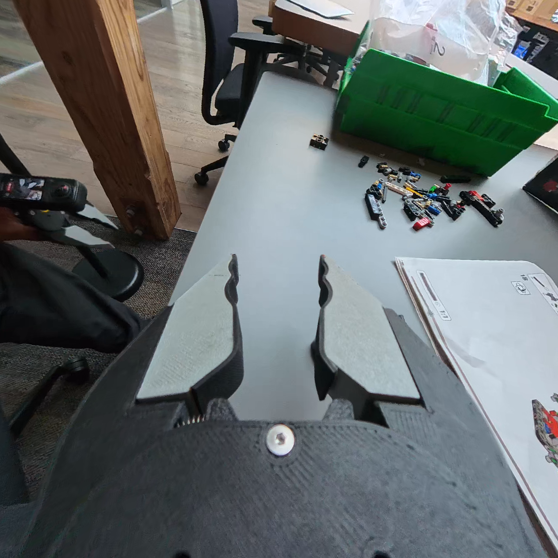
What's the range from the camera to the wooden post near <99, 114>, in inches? 25.2 inches.
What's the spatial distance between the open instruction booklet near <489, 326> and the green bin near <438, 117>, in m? 0.303 meters.
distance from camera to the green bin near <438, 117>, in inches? 13.3 inches.
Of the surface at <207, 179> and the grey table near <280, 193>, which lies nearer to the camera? The grey table near <280, 193>.
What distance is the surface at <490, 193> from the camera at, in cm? 36.4 centimeters.
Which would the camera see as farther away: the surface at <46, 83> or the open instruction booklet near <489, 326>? The surface at <46, 83>.
